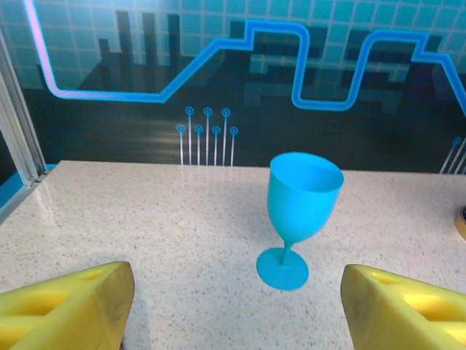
What forward advance puts the fingertips level with the blue goblet located at x=302, y=211, in centimeters? Just the number.
=> 18.6
Operator question: is the blue goblet located at x=302, y=211 to the gripper's left in this view? Reply YES or NO.
=> NO
